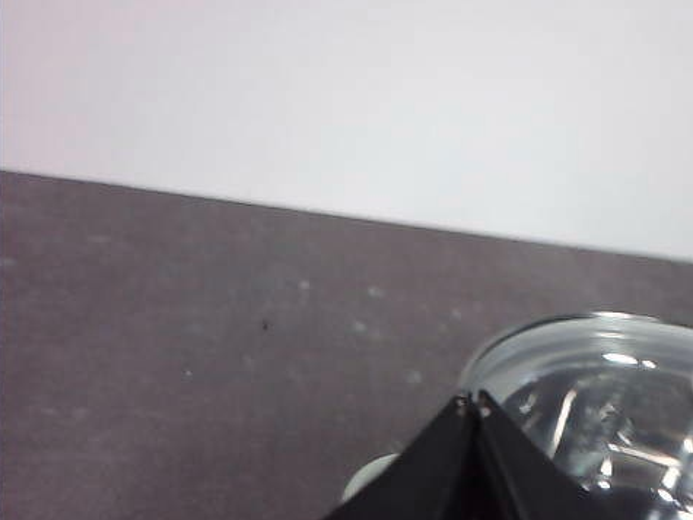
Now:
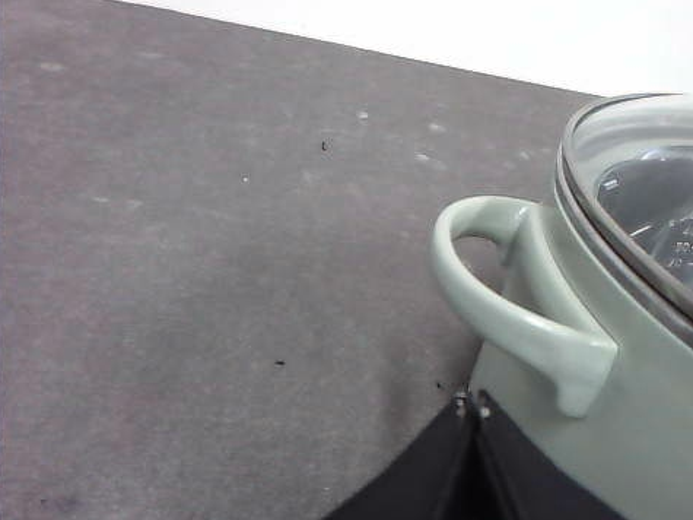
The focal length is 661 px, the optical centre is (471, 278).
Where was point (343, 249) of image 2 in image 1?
[281, 441]
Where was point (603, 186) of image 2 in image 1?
hidden
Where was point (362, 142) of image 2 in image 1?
[303, 316]
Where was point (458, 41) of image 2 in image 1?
[396, 199]
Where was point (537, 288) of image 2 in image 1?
out of view
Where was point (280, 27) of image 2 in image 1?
[227, 194]
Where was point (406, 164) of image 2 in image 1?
[344, 337]
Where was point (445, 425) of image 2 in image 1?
on the gripper
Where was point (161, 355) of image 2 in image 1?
out of view
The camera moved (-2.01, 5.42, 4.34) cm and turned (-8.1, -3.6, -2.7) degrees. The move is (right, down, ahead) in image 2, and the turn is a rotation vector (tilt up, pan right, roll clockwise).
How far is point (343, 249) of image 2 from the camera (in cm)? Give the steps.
Same point in image 1: (281, 441)
Lens distortion: small
With the camera's turn undone = (281, 441) rotated by (8.1, 3.6, 2.7) degrees = (324, 335)
Parallax in y = 335 - 249 = 86 px
Pixels from centre = 335 - 278 = 57 px
Depth = (focal length · move down - pixels from centre · move ahead) / parallax = (661 · 5.42 - 57 · 4.34) / 86 = (3582.62 - 247.38) / 86 = 3335.24 / 86 = 38.8 cm
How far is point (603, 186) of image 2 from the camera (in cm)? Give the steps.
Same point in image 1: hidden, so can't triangulate
Depth by eye ≈ 24.2 cm
